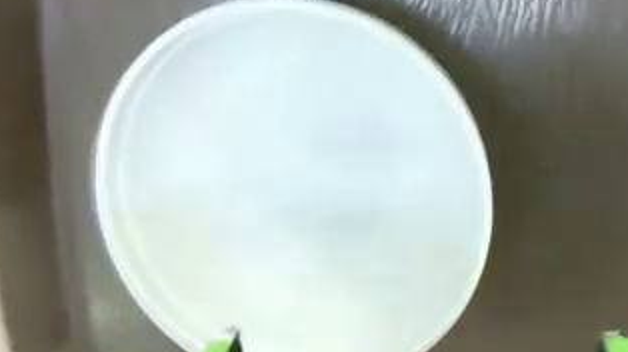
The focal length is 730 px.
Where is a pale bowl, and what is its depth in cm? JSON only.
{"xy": [293, 189], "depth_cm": 23.7}
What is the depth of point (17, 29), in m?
0.239
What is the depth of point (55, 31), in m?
0.246
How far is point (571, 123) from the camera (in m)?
0.233
